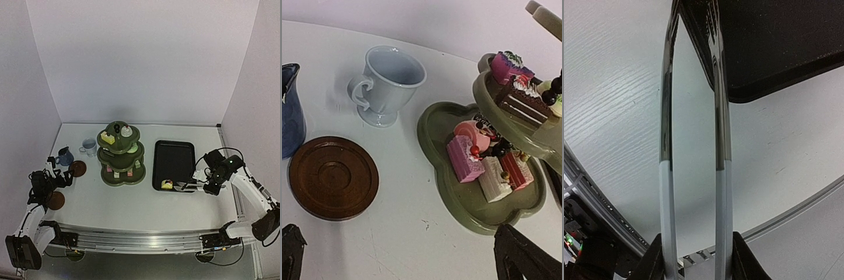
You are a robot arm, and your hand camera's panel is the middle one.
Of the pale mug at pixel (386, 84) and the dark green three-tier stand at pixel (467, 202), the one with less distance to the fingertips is the pale mug.
